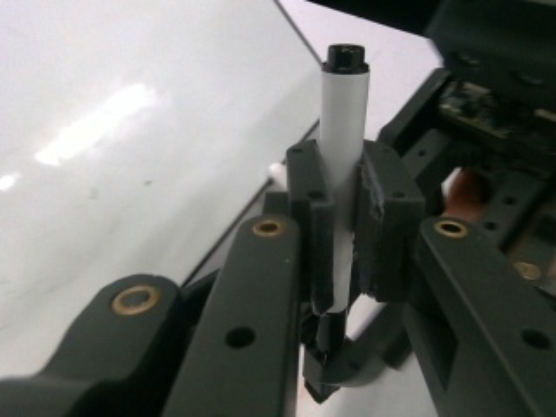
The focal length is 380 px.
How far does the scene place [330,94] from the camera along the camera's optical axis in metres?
0.095

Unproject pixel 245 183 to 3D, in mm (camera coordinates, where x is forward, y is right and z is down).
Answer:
(236, -19, -16)

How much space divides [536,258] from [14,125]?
0.679ft

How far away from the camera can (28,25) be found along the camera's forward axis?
185 millimetres

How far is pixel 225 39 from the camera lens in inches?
9.84

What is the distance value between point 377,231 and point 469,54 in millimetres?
60

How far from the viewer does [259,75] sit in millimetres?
261

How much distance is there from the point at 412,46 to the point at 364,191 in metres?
0.395

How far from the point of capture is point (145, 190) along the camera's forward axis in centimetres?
20.0

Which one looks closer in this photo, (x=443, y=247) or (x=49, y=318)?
(x=443, y=247)

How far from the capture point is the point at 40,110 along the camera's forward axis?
0.592 ft

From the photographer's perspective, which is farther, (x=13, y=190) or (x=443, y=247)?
(x=13, y=190)

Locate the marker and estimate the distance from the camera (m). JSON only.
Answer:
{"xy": [343, 131], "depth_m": 0.098}

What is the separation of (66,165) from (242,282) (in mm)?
151

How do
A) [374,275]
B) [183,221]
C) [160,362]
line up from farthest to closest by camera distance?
[183,221], [374,275], [160,362]

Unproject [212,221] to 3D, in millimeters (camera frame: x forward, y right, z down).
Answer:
(218, -36, 7)

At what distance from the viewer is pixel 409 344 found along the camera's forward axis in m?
0.120

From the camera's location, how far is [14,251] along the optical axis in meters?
0.164
